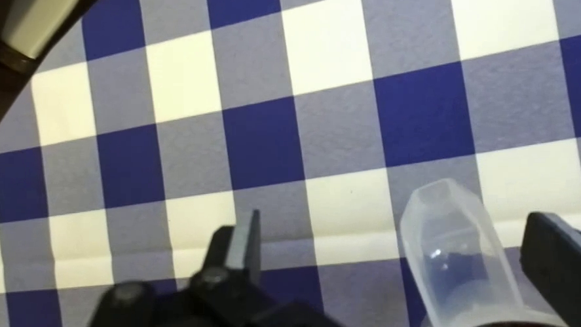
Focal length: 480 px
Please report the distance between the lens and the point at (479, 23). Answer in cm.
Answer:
around 21.6 centimeters
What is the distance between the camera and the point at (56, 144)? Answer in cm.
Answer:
around 29.1 centimeters
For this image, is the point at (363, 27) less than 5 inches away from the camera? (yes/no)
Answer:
no
